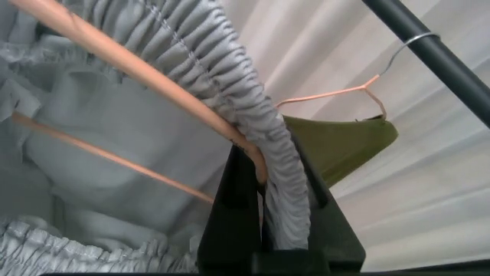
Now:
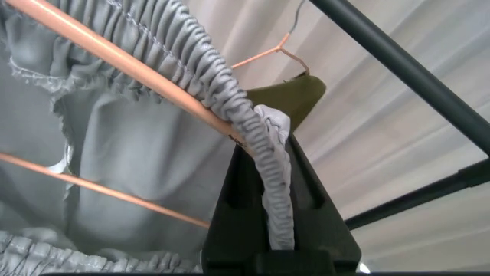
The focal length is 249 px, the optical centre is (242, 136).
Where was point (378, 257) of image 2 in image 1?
out of view
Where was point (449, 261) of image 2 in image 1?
out of view
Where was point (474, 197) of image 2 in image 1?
out of view
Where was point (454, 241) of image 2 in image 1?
out of view
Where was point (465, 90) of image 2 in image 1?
out of view
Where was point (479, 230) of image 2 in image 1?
out of view
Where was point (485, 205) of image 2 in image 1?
out of view
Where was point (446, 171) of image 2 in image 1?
out of view
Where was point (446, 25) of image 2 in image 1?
out of view
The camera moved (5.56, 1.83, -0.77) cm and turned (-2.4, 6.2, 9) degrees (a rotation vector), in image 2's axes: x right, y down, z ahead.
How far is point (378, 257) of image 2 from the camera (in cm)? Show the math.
Same point in image 1: out of view, so can't triangulate
Depth ~ 138.6 cm
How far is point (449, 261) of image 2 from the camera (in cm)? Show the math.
Same point in image 1: out of view, so can't triangulate
Depth ~ 115.0 cm
